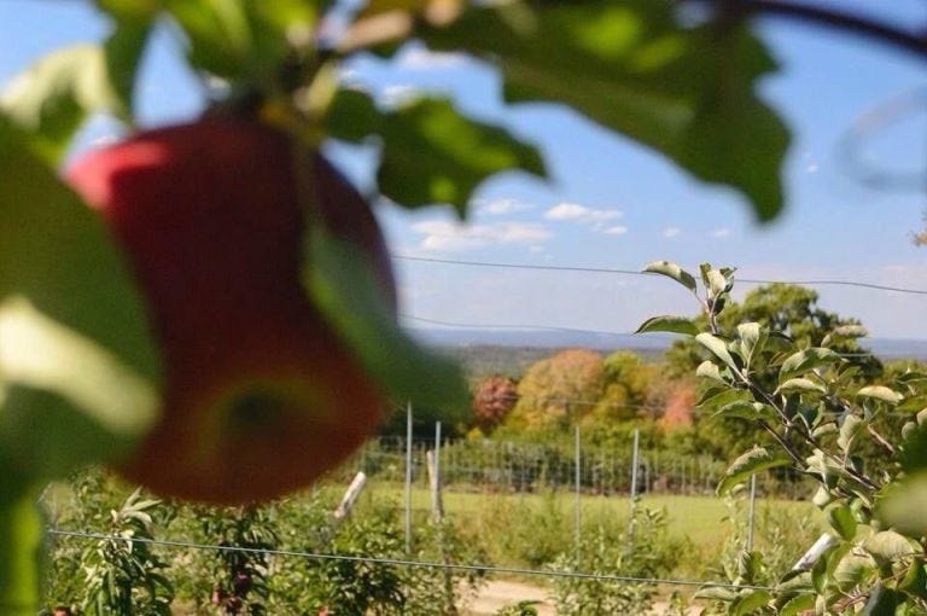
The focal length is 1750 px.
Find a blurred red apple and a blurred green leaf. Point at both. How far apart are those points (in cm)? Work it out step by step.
Blurred red apple: at (238, 306), depth ≈ 38.9 cm
Blurred green leaf: at (430, 147), depth ≈ 39.5 cm
Difference in the image plane ≈ 5.6 cm
Depth difference = 39.5 - 38.9 = 0.6 cm
Distance = √(difference in the image plane² + depth difference²) = √(5.6² + 0.6²) = 5.6 cm
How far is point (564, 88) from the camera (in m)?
0.389
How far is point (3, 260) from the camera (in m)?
0.385
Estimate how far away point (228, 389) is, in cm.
39.0
